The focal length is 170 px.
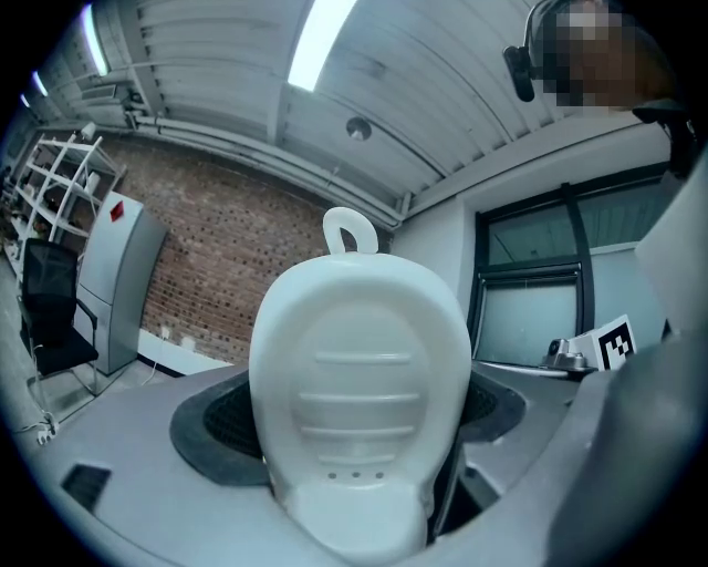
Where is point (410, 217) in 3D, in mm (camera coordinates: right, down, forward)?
(727, -857, 2105)

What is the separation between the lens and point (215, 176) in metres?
1.33

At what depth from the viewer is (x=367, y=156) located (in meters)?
1.54

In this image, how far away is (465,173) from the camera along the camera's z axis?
50.97 inches

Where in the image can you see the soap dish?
[358,399]

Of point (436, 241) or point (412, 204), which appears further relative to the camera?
point (412, 204)

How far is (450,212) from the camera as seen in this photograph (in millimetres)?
1527

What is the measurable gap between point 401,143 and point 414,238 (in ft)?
3.46

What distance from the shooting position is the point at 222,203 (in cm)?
139.0

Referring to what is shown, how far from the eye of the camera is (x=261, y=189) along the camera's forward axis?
1.58m

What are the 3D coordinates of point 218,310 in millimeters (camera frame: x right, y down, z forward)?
(-1362, 289, 1360)

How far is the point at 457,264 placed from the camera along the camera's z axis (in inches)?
51.50

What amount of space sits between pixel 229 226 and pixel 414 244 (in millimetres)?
2044

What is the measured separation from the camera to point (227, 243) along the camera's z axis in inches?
55.92

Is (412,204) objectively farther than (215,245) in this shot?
Yes

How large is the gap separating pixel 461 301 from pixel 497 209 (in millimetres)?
1086

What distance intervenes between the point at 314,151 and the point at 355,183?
624 mm

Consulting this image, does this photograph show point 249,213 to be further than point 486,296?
Yes
